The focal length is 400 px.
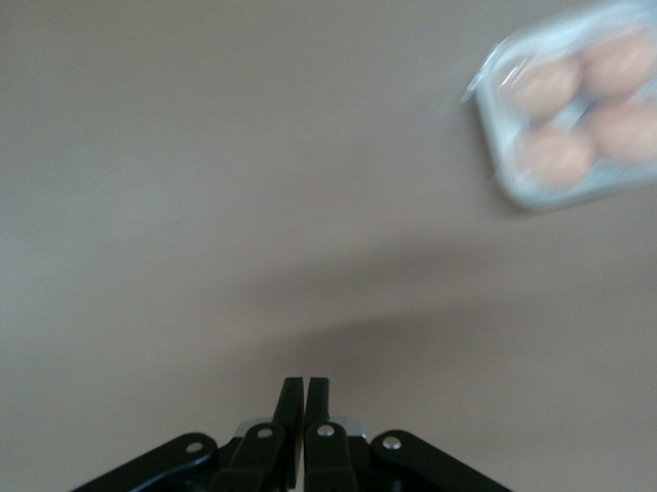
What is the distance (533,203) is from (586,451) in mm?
210

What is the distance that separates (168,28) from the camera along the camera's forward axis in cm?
33.8

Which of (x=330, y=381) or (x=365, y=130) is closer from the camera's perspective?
(x=365, y=130)

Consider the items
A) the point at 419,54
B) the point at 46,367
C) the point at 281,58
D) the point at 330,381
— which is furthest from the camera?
the point at 46,367

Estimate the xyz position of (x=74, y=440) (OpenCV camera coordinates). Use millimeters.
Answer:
(-319, 236, 489)

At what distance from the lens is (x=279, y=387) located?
390 mm

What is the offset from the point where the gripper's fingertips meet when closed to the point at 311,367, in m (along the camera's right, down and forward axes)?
(-0.009, 0.048, 0.210)

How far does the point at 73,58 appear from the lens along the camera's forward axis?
37.0 centimetres

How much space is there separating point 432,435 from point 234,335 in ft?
0.678

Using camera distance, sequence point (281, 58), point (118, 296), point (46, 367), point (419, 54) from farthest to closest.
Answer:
point (46, 367)
point (118, 296)
point (281, 58)
point (419, 54)

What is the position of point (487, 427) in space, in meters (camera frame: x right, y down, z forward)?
(0.134, 0.153, 0.341)

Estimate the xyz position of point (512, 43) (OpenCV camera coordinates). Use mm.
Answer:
(126, -144, 274)

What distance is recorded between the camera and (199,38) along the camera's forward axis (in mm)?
333

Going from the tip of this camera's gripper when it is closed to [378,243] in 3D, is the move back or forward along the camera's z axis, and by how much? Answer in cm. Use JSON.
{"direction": "forward", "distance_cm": 16.7}

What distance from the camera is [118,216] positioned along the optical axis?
39.6 cm

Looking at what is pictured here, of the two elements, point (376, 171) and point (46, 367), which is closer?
point (376, 171)

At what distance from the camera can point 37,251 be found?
1.429ft

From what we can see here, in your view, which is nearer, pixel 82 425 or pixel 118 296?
pixel 118 296

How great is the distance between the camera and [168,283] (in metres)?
0.397

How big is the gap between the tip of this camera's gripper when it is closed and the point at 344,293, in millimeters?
188

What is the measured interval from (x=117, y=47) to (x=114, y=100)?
0.046 metres

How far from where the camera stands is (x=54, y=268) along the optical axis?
1.426 ft

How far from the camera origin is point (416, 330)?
339 mm

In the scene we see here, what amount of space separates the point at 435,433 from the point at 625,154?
0.869 feet

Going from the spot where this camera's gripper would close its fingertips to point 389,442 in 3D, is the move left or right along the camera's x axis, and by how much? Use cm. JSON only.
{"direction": "right", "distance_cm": 2.6}

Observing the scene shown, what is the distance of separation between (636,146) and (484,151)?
9.2 centimetres

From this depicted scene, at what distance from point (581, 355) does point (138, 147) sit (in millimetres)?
422
